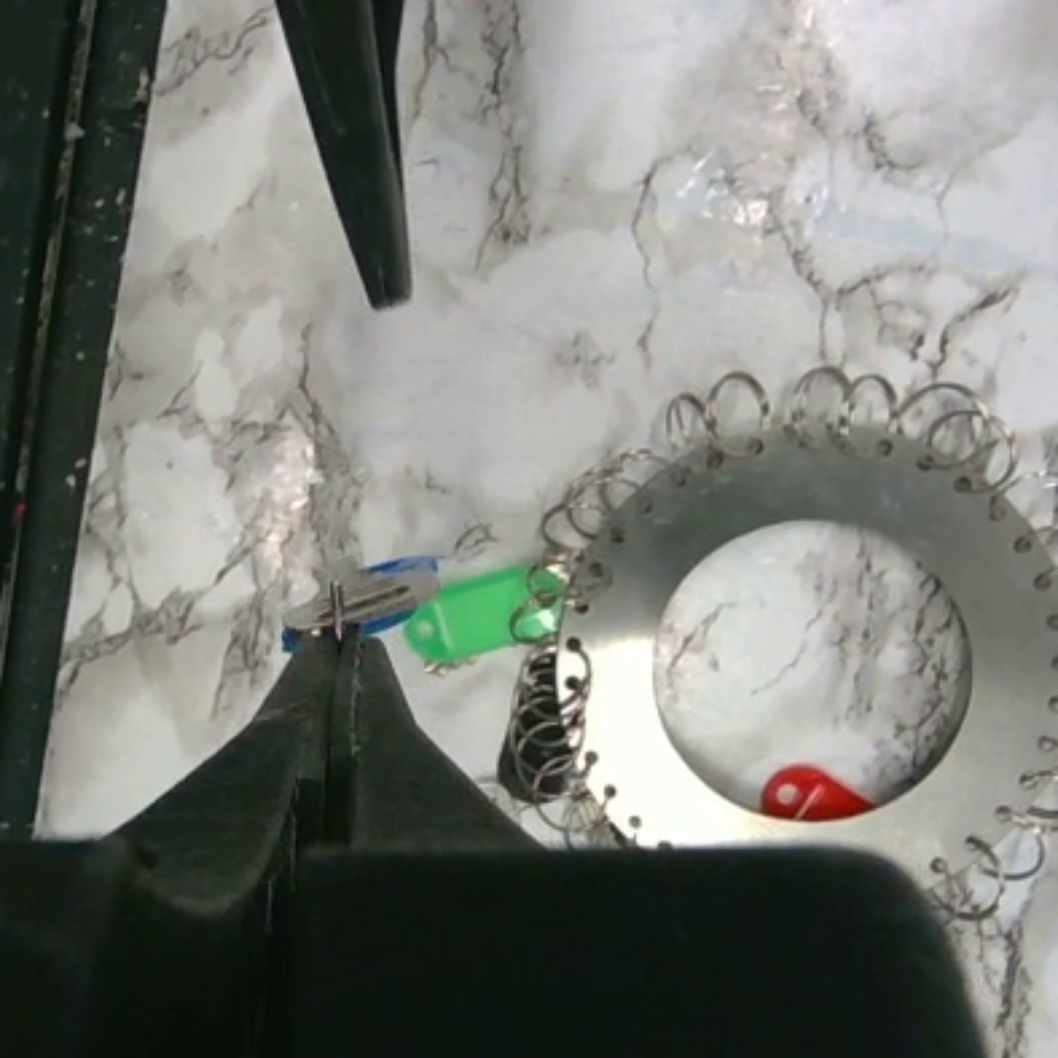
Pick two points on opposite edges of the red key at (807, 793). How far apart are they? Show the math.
True size ≈ 2.6 cm
Edges: (763, 793), (857, 793)
Size in pixels = 857 − 763 = 94 px
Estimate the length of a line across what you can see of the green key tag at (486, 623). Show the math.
True size ≈ 2.2 cm
Edges: (474, 578), (494, 651)
Size in pixels = √((494 − 474)² + (651 − 578)²) = 76 px
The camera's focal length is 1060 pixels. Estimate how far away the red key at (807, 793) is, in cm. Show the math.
Distance from the camera = focal length × true size / size in pixels = 1060 × 2.6 / 94 = 29.3 cm
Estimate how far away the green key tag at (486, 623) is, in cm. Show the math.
Distance from the camera = focal length × true size / size in pixels = 1060 × 2.2 / 76 = 30.7 cm
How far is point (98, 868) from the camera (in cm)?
4.0
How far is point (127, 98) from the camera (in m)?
0.316
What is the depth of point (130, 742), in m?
0.345
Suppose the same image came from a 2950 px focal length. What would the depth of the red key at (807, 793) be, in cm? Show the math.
Distance from the camera = focal length × true size / size in pixels = 2950 × 2.6 / 94 = 81.6 cm
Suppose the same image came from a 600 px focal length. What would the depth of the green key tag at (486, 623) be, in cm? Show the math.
Distance from the camera = focal length × true size / size in pixels = 600 × 2.2 / 76 = 17.4 cm
